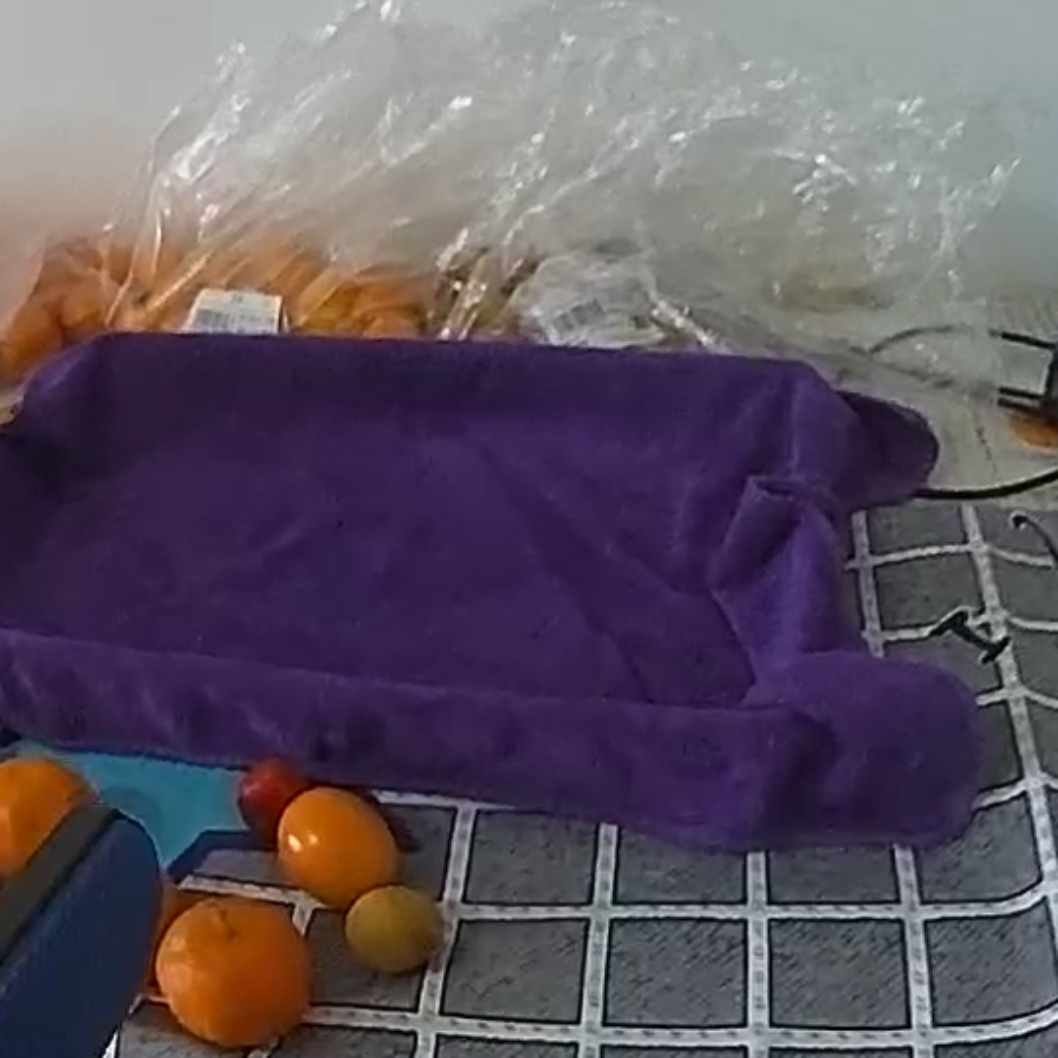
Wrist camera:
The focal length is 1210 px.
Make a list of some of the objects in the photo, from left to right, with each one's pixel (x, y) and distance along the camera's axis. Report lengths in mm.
- orange fruit: [232, 972]; 269 mm
- orange fruit: [334, 845]; 309 mm
- orange fruit: [395, 927]; 297 mm

